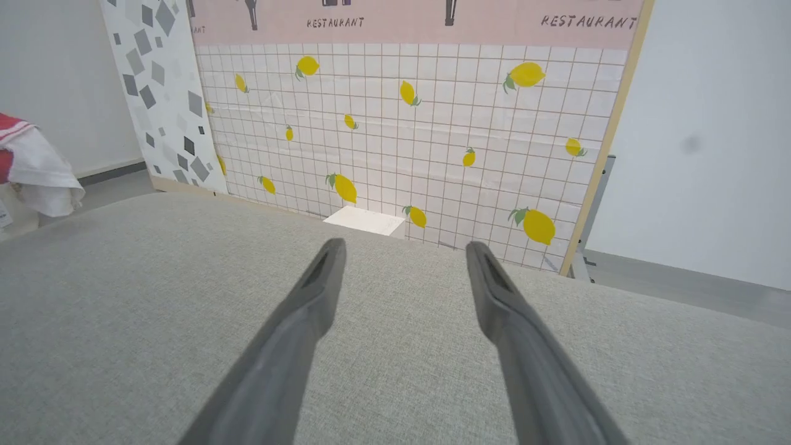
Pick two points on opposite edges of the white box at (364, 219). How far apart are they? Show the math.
Actual size ≈ 23.8 cm
Edge pixels: (333, 213), (405, 229)
Size in the image = √((405 − 333)² + (229 − 213)²) = 74 px
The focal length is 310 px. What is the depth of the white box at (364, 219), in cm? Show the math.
Depth = focal length × actual size / size in the image = 310 × 23.8 / 74 = 99.7 cm
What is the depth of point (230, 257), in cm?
34.0
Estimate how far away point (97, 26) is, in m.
1.413
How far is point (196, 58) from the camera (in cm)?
103.8
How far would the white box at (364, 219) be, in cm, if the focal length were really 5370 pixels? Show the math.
Depth = focal length × actual size / size in the image = 5370 × 23.8 / 74 = 1727.1 cm
